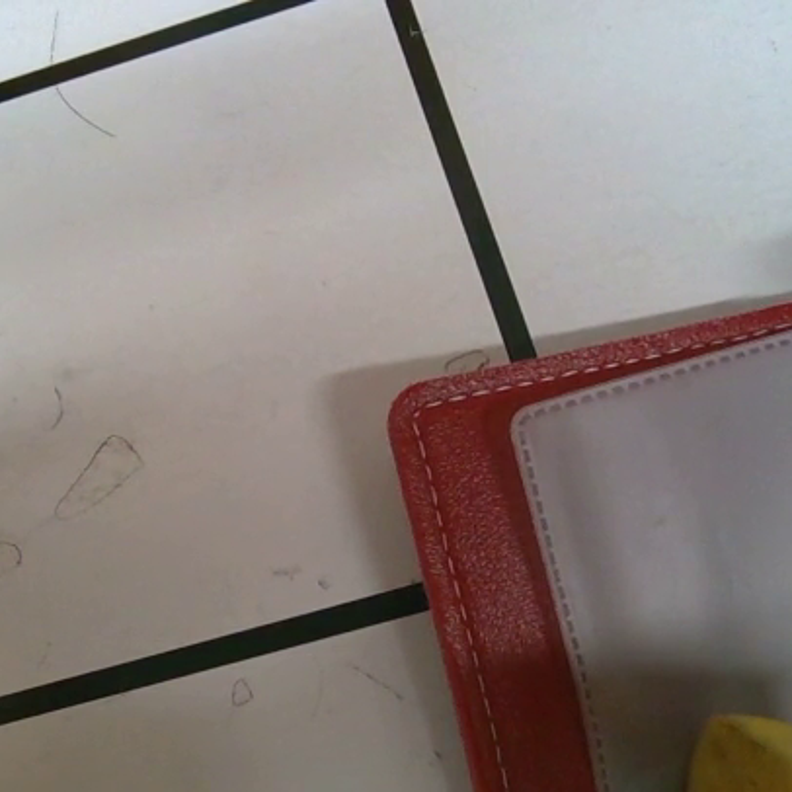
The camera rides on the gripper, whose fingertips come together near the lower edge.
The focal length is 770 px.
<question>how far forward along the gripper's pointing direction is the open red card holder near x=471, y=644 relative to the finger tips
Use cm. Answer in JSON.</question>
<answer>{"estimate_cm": 0.9}</answer>
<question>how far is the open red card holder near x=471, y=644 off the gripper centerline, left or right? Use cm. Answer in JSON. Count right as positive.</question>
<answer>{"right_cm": 2.0}</answer>
